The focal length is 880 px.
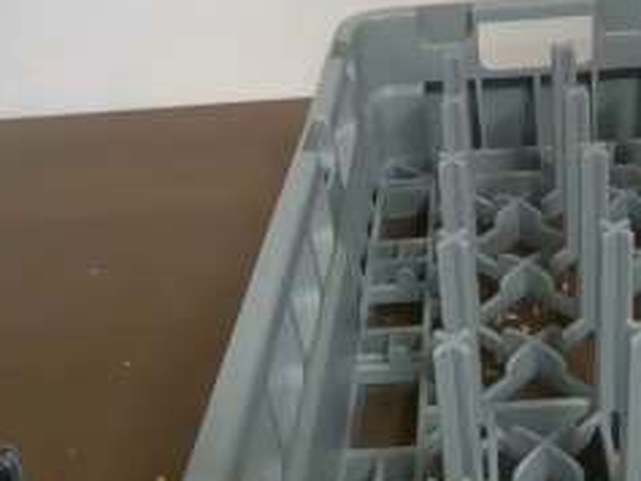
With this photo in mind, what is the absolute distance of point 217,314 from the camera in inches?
17.18

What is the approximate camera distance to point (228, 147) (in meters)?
0.590

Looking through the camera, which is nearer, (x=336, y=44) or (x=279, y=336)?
(x=279, y=336)

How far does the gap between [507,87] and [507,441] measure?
0.240 meters

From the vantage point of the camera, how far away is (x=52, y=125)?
2.171 feet

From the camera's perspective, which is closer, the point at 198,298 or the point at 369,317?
the point at 369,317

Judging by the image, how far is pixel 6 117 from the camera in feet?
2.237

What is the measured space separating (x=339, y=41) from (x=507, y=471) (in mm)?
230

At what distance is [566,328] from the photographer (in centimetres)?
35.4

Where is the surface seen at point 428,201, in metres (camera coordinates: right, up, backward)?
(0.058, 0.021, -0.462)

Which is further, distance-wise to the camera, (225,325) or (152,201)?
(152,201)

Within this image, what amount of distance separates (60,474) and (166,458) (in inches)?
1.61

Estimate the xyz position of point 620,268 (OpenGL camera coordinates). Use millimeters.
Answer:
(97, -9, -275)

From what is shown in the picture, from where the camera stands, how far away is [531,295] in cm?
37.8

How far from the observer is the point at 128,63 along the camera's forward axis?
644mm

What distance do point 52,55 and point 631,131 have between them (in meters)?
0.410

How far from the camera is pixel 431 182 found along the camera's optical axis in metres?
0.475

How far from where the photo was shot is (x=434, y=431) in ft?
1.047

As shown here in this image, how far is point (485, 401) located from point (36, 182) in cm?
36.8

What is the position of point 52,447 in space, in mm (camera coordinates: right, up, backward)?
(-105, -82, -377)

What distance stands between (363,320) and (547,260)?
0.301ft

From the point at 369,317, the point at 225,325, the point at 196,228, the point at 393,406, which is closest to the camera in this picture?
the point at 393,406

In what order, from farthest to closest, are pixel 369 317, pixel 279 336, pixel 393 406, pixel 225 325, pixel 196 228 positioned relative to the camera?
pixel 196 228 > pixel 225 325 > pixel 369 317 > pixel 393 406 > pixel 279 336
